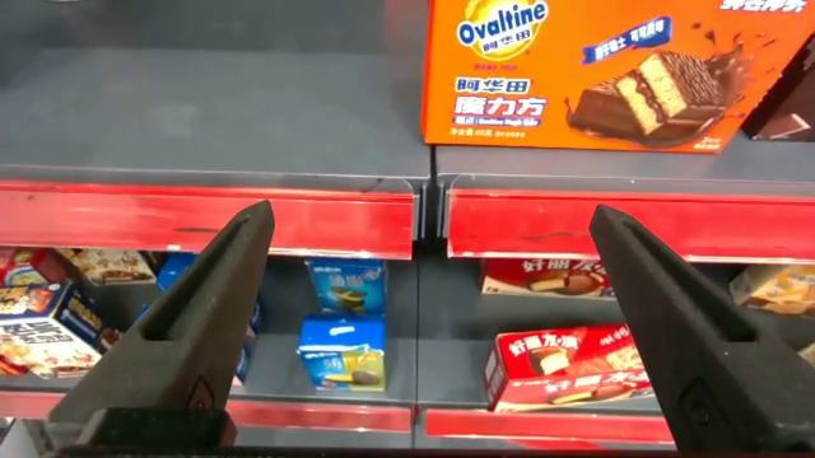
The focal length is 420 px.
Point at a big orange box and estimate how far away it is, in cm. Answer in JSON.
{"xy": [562, 74], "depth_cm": 20.9}
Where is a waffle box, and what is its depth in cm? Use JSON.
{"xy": [555, 368], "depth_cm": 46.8}
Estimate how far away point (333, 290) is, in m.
0.567
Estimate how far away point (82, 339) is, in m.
0.502
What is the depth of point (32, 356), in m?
0.525
